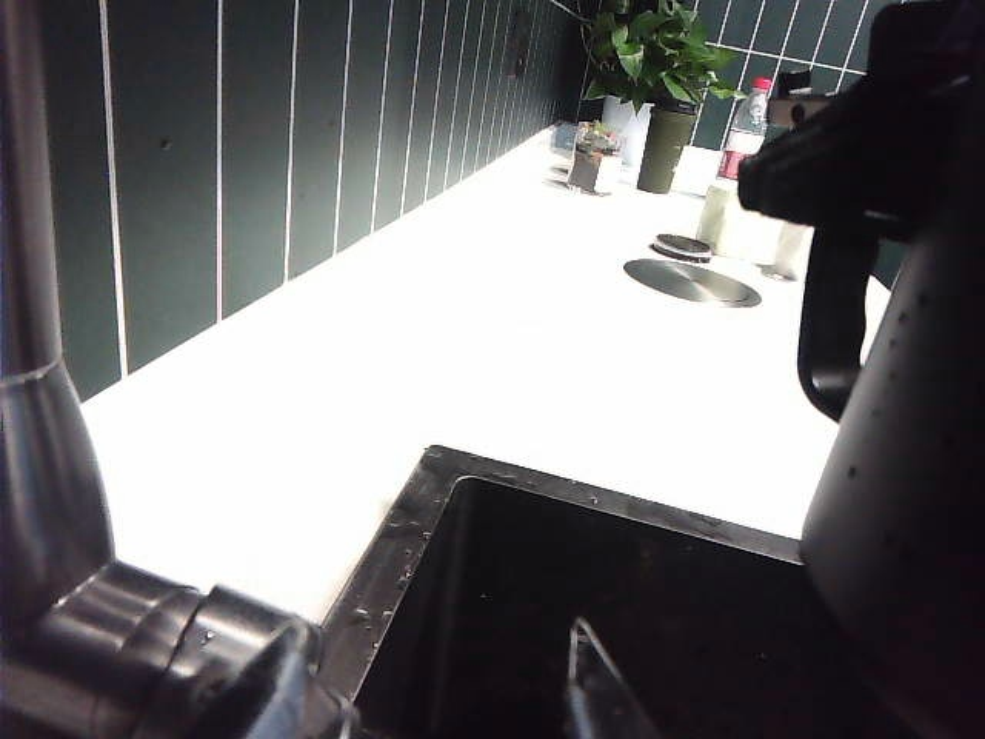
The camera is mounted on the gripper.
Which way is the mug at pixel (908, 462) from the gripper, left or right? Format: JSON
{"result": "right"}
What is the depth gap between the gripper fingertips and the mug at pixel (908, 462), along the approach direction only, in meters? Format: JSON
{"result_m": 0.022}
